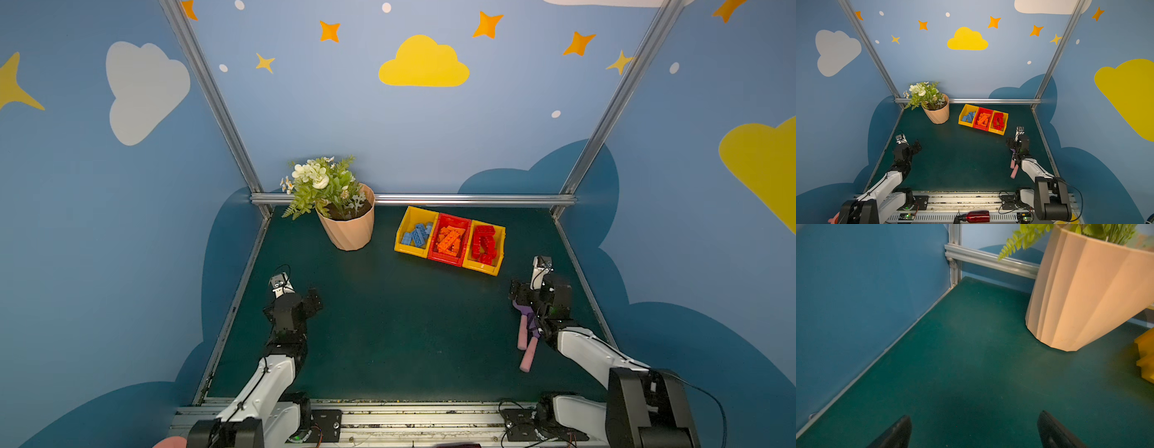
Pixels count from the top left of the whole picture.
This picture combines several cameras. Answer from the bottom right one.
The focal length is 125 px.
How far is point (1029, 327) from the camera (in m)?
0.31
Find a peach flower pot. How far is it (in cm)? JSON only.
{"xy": [1086, 292], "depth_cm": 18.4}
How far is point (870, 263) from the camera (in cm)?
21.0
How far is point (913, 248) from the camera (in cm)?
28.6
